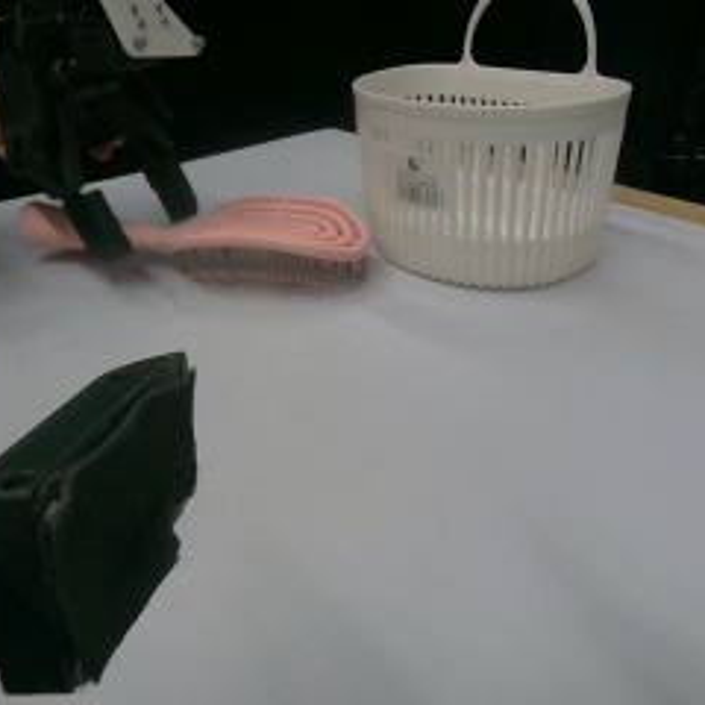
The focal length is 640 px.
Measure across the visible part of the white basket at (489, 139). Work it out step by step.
True span ≈ 14.2 cm
Edge pixels: (359, 143), (618, 143)
Span in pixels = 618 - 359 = 259 px
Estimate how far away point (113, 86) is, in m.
0.354
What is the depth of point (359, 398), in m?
0.281
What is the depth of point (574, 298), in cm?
35.4
